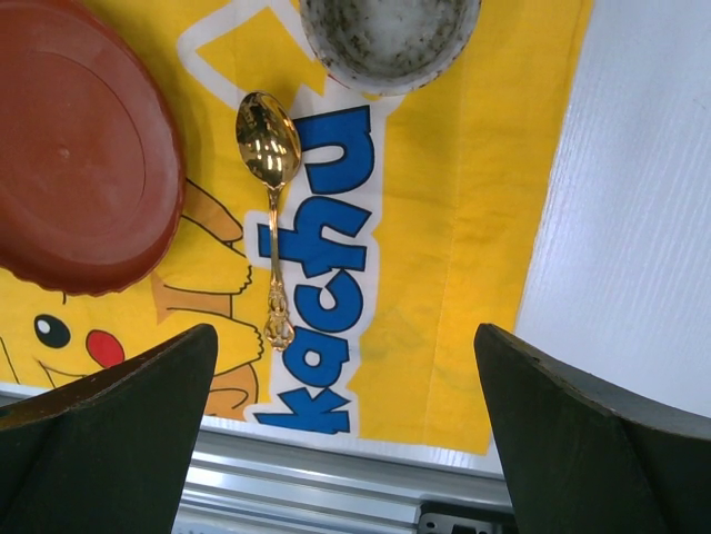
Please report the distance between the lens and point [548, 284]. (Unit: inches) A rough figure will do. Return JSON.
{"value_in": 10}
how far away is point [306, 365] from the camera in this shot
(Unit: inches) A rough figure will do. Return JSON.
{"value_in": 12}
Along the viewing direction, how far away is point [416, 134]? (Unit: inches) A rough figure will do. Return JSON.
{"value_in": 9}
